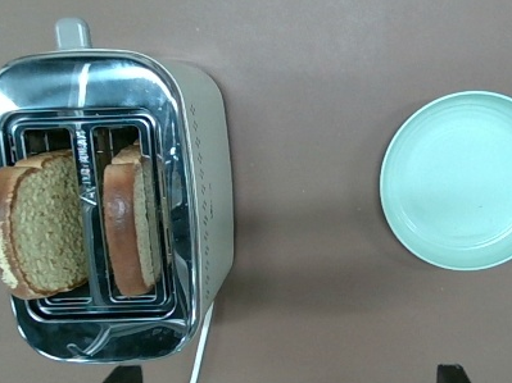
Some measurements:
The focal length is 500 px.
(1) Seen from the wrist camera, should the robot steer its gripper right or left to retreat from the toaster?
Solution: right
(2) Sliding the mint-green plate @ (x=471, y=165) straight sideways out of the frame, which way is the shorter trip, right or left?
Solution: right
